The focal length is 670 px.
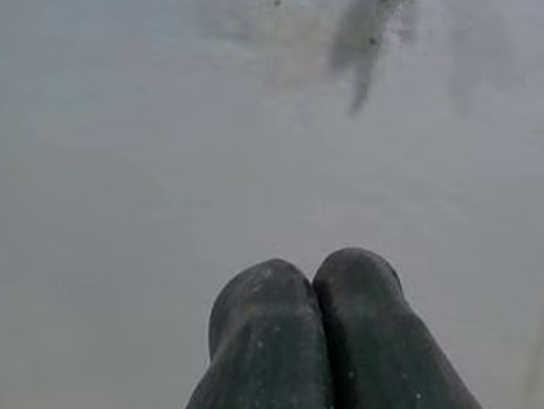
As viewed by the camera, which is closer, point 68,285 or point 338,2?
point 338,2

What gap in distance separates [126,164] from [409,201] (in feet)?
0.694

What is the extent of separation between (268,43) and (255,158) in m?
0.082

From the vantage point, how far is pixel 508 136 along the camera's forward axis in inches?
18.66

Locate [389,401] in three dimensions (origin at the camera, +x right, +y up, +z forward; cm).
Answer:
(1.1, -1.9, 6.3)

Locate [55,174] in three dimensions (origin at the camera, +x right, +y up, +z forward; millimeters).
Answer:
(-164, 22, 506)

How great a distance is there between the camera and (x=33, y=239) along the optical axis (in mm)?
531

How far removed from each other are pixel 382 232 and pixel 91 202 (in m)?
0.224

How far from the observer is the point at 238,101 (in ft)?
1.551

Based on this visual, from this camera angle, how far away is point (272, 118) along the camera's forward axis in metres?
0.477

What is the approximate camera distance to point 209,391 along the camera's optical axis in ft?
0.217

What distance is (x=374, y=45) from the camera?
1.481 ft

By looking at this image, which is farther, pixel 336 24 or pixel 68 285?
pixel 68 285

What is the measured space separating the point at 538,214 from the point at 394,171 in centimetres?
11.4

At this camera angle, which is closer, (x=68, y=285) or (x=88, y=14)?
(x=88, y=14)

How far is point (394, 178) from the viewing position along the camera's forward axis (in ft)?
1.609

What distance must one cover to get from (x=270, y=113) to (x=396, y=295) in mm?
399

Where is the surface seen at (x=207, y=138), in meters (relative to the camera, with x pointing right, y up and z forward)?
(-0.047, 0.047, 0.486)

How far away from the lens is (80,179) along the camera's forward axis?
1.661ft

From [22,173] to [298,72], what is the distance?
222mm

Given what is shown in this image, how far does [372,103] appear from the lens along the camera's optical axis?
1.536 feet
